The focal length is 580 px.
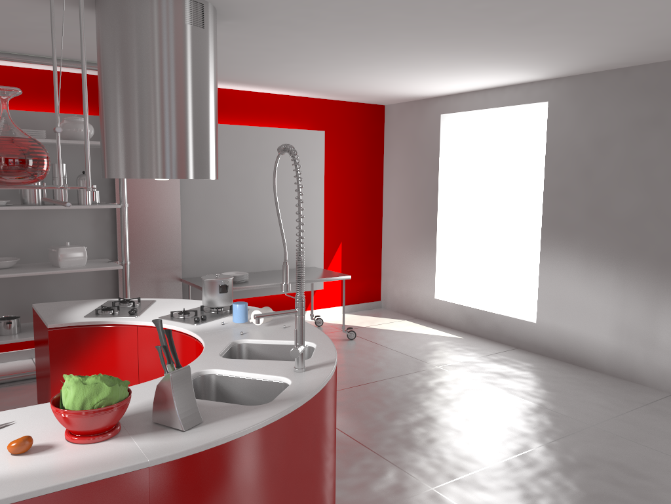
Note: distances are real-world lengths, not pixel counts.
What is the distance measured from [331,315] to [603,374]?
10.5 ft

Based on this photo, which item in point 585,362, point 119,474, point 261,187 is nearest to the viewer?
point 119,474

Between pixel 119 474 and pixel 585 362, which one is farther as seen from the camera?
pixel 585 362

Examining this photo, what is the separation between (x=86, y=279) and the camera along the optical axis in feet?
17.3

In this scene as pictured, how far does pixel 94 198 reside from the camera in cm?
491

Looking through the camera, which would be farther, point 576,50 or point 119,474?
point 576,50

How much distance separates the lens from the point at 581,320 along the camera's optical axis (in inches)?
206

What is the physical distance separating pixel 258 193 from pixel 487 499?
3.97 meters

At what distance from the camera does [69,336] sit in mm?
3137

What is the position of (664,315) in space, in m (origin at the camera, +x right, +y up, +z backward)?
(2.62, -0.51, -4.63)

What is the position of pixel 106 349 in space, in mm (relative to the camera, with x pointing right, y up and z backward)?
(-1259, -535, -3194)

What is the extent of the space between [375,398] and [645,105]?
125 inches

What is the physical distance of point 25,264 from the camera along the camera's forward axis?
16.0ft

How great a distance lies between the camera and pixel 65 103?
17.3ft

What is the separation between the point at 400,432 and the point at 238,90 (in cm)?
402

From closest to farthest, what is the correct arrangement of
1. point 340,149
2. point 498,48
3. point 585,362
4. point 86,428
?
point 86,428 → point 498,48 → point 585,362 → point 340,149

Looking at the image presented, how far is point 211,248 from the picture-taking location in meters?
5.91

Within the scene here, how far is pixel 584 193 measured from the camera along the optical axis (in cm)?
514

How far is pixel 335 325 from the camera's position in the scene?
6693 millimetres

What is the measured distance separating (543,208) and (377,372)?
7.25 ft

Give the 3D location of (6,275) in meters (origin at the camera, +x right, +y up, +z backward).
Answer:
(-2.49, -0.18, -4.39)

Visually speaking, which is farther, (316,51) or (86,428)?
(316,51)

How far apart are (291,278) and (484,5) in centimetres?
332
